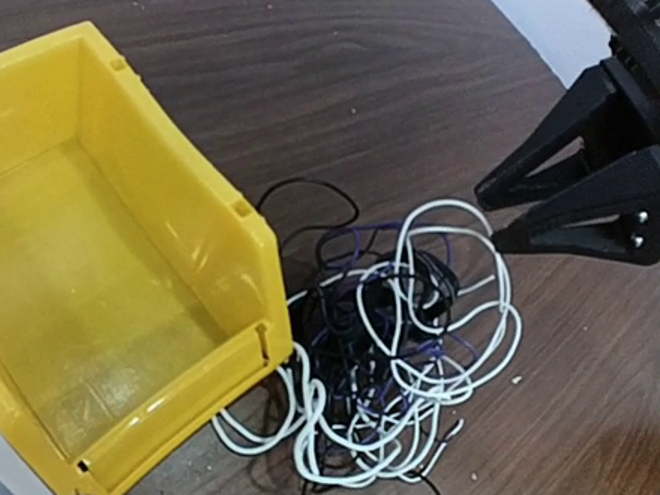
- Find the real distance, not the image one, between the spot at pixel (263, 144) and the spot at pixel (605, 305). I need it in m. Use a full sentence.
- Measured point to point, the spot at pixel (263, 144) and the spot at pixel (605, 305) are 0.316 metres apart.
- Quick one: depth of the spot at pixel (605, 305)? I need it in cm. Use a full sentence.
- From the viewpoint of this photo, the spot at pixel (605, 305) is 39.6 centimetres away.
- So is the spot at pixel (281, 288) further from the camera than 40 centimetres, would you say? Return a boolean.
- false
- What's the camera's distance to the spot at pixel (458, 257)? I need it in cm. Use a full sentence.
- The spot at pixel (458, 257) appears at a camera distance of 34.1 centimetres.
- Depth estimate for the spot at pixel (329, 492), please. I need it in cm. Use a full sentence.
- Relative to the camera, the spot at pixel (329, 492) sits at a depth of 23.1 centimetres.
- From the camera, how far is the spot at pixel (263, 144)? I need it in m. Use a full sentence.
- Relative to the camera, the spot at pixel (263, 144) sits at a depth of 0.315 metres.
